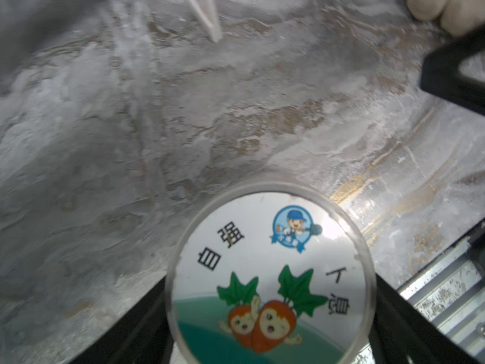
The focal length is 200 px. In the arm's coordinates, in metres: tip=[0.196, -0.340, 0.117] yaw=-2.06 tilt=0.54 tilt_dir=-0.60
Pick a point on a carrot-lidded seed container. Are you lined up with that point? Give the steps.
Carrot-lidded seed container: at (271, 283)
Going straight down, the gripper lands at: (272, 286)
Offset right in the picture ≈ -0.003 m
Offset up in the picture ≈ 0.011 m
Picture right, in the arm's axes = (cos(yaw), sin(yaw)) = (cos(-2.06), sin(-2.06)) = (-0.470, -0.883)
Picture up, in the arm's axes = (-sin(yaw), cos(yaw)) = (0.883, -0.470)
Move = offset right * picture right + offset up * picture up = -0.003 * (-0.470, -0.883) + 0.011 * (0.883, -0.470) = (0.011, -0.003) m
New position = tip + move = (0.196, -0.340) + (0.011, -0.003) = (0.207, -0.343) m
Distance to move = sqrt(0.011^2 + (-0.003)^2) = 0.011 m
Lined up (within 0.02 m)? 0.011 < 0.02, so yes
